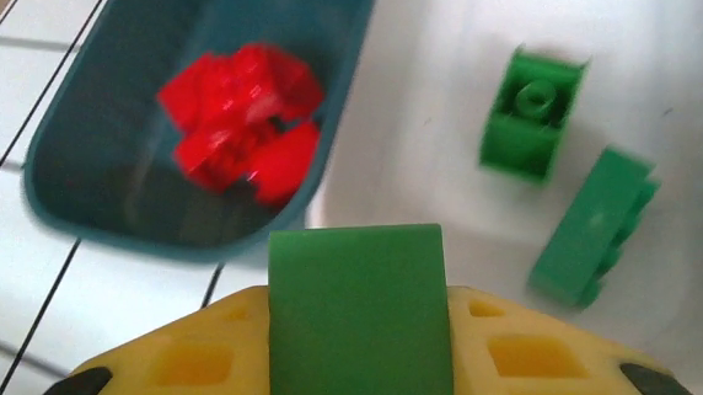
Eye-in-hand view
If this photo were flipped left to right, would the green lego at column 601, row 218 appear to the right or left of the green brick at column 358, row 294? left
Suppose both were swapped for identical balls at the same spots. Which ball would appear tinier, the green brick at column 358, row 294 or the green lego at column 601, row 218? the green lego
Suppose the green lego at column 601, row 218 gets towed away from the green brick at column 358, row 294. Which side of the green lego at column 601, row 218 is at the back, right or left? left
